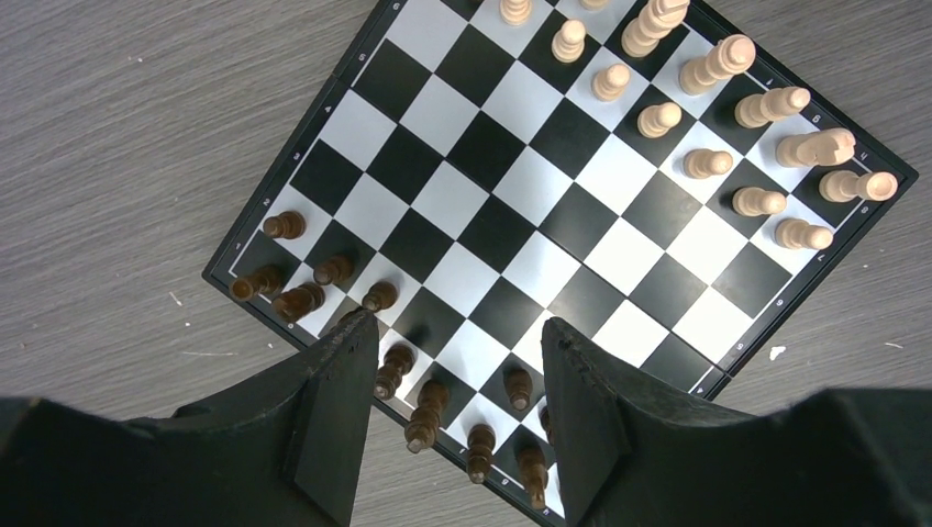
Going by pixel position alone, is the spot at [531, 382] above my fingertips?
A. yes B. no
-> B
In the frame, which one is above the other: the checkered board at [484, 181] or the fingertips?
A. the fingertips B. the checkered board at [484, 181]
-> B
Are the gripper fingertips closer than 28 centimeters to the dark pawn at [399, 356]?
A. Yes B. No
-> A
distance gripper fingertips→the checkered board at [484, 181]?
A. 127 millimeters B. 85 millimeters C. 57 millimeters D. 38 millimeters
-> A
